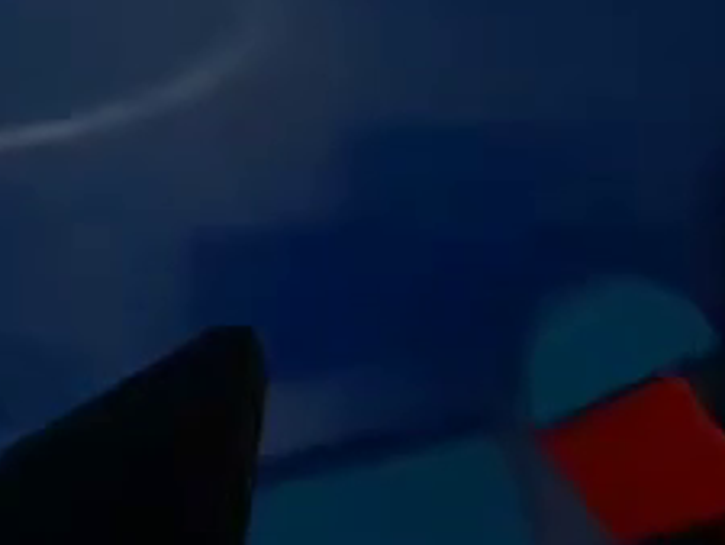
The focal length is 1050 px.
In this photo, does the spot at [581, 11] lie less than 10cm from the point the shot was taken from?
No.
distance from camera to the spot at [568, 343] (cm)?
19.7cm.
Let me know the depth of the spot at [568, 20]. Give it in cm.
21.4cm.
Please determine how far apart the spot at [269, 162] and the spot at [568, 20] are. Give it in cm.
6.9cm.
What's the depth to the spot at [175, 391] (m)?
0.087m.
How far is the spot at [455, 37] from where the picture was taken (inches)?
8.5in.
